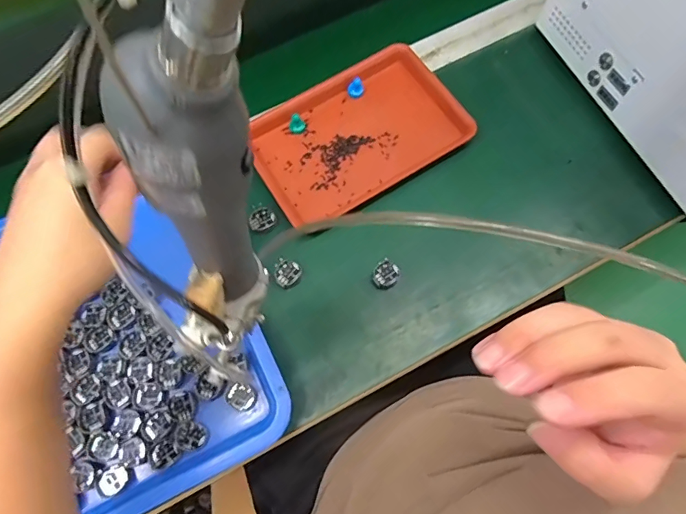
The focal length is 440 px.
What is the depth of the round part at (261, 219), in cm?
48.0
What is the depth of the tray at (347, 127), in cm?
50.9
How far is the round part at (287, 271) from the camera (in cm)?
46.1
